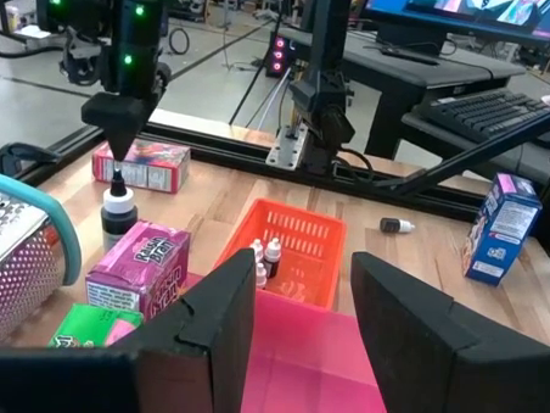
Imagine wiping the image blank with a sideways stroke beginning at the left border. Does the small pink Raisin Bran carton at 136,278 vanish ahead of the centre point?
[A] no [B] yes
[B]

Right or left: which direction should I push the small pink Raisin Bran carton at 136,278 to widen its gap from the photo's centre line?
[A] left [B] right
[A]

